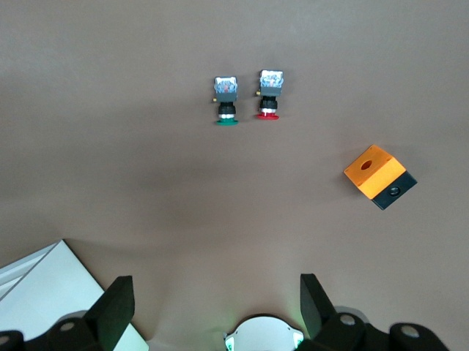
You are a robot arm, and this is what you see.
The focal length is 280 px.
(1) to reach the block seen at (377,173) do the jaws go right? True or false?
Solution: True
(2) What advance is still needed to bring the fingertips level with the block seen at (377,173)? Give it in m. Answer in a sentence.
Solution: The approach-axis offset between the TCP and the block seen at (377,173) is 0.288 m.
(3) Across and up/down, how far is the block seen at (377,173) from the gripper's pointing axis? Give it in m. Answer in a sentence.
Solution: The in-plane displacement from the gripper axis to the block seen at (377,173) amounts to 0.237 m to the right and 0.031 m up.
